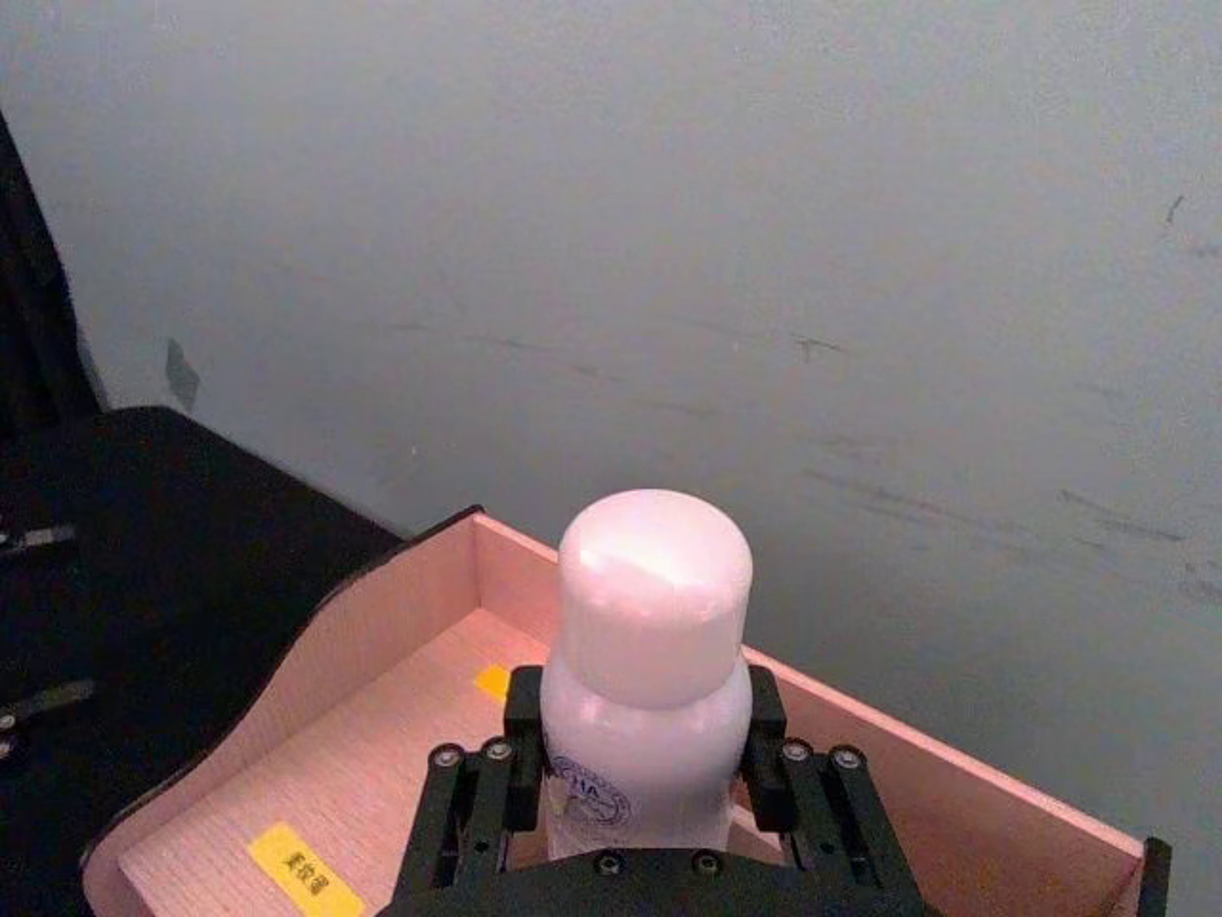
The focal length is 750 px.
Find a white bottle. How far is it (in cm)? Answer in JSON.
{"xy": [646, 686], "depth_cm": 12.7}
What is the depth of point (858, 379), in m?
0.305
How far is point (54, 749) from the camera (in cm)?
39.5
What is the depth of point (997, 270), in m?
0.258
